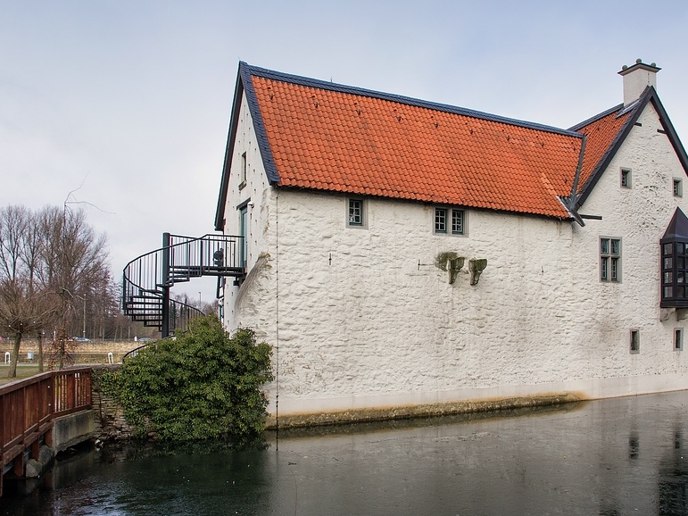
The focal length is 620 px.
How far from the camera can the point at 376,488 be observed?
948 cm

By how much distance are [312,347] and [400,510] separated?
687cm

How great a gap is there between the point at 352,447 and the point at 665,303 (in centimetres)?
1313

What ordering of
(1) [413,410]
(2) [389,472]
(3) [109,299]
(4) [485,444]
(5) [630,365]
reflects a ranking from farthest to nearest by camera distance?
1. (3) [109,299]
2. (5) [630,365]
3. (1) [413,410]
4. (4) [485,444]
5. (2) [389,472]

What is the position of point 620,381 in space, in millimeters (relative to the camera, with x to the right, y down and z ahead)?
(8845, 3954, 19346)

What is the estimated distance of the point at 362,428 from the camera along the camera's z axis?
14538mm

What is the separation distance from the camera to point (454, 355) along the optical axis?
54.7 ft

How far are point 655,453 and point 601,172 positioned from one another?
1015cm

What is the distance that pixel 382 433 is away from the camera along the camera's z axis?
45.9 feet

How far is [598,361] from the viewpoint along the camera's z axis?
1894 cm

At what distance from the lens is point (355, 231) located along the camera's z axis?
15.7 metres

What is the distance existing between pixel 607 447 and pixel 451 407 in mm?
5013

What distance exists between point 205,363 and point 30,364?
883 inches

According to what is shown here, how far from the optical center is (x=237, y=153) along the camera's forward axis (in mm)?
18027

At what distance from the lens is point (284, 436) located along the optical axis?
13.8 m

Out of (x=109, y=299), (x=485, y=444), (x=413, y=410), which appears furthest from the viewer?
(x=109, y=299)

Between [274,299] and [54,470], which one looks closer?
[54,470]

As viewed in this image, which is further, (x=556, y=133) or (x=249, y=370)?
(x=556, y=133)

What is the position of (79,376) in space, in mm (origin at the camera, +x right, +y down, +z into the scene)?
(-5449, 2449, 13397)

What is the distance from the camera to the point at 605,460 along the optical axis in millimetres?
11008

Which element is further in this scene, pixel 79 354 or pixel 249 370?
pixel 79 354

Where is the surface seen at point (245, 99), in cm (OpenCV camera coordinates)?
(-262, -426, 1699)

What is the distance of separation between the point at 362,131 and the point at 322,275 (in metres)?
4.45
